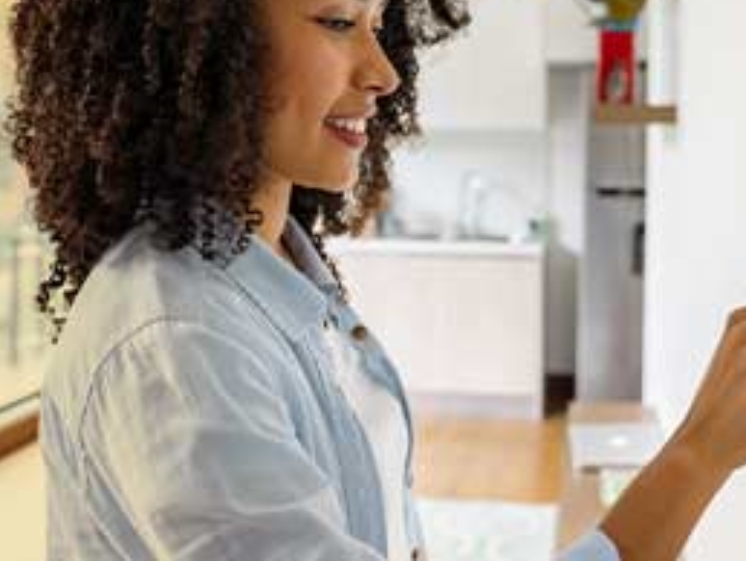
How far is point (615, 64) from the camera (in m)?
2.518
